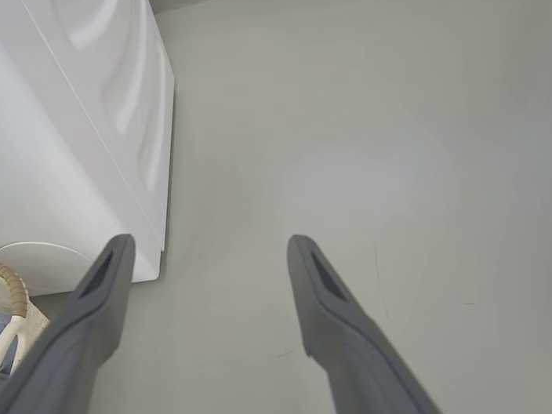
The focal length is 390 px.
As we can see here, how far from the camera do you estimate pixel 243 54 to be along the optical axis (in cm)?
70.7

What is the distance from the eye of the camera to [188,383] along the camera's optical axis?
36.4cm

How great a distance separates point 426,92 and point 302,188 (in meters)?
0.235

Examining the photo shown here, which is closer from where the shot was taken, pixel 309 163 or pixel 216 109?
pixel 309 163

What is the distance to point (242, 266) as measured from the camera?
435 millimetres

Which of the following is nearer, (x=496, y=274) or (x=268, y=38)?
(x=496, y=274)

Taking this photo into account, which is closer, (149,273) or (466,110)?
(149,273)

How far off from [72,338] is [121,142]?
31.7cm

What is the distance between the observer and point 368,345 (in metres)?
0.078

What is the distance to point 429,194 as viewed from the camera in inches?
18.48

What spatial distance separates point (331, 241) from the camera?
443 millimetres

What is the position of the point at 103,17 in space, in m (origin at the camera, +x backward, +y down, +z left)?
(-0.342, -0.184, 0.165)

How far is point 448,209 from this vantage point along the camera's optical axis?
45.4 cm

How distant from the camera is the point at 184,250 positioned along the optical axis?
455 millimetres

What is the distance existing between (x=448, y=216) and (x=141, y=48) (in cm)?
40.7

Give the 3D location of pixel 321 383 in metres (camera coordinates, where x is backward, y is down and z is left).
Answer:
(-0.357, 0.152, -0.038)

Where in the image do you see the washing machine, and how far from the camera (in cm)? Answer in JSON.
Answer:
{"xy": [9, 97], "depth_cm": 20.9}

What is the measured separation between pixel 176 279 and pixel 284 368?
14.8cm
